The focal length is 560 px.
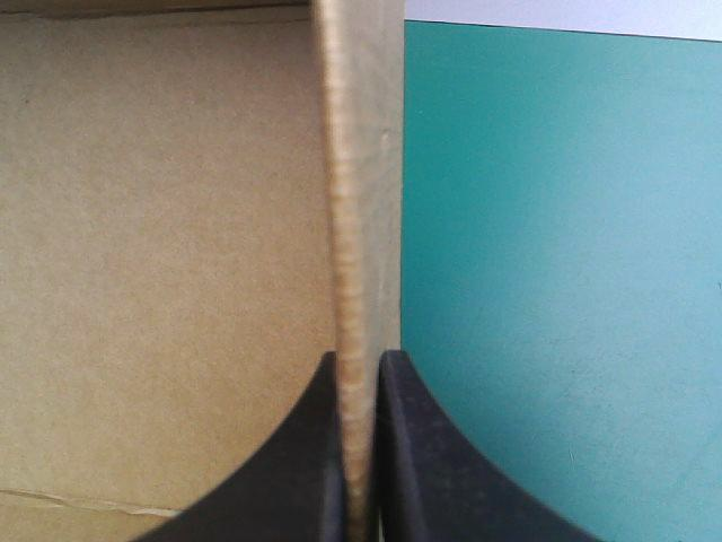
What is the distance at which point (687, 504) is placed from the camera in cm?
34.6

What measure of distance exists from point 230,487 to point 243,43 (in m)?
0.15

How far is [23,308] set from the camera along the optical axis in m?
0.22

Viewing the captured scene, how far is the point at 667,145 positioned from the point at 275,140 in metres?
0.38

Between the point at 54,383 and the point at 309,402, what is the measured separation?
171 millimetres

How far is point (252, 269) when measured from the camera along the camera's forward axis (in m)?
0.20

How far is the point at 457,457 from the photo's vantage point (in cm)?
7.9

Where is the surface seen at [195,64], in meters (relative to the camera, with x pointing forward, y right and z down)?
(0.190, -0.055, -0.061)

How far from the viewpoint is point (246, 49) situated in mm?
185

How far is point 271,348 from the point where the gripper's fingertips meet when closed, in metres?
0.08

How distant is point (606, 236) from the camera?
0.43 metres

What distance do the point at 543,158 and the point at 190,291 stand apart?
1.197 ft

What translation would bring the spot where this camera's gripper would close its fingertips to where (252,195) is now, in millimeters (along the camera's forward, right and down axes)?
(69, -38, -49)

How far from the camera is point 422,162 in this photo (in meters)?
0.52

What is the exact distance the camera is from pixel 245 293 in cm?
19.7

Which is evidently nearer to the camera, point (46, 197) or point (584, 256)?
point (46, 197)

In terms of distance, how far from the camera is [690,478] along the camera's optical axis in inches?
13.81

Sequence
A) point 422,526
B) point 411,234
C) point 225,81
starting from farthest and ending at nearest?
1. point 411,234
2. point 225,81
3. point 422,526

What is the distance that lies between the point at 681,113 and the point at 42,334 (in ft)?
1.54

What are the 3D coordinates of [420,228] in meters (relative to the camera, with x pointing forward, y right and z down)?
(0.492, 0.053, -0.014)

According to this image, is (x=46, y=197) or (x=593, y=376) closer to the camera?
(x=46, y=197)

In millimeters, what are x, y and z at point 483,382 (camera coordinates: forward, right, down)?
(420, 93, 103)

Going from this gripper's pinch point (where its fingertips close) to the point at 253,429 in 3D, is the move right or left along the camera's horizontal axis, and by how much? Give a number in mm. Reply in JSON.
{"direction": "left", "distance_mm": 40}

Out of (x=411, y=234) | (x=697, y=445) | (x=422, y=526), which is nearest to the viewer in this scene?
(x=422, y=526)

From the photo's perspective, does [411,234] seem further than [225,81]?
Yes

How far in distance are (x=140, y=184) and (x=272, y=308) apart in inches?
2.55

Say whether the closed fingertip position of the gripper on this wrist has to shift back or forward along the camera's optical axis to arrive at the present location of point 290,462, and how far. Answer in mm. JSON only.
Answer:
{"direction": "back", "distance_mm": 46}
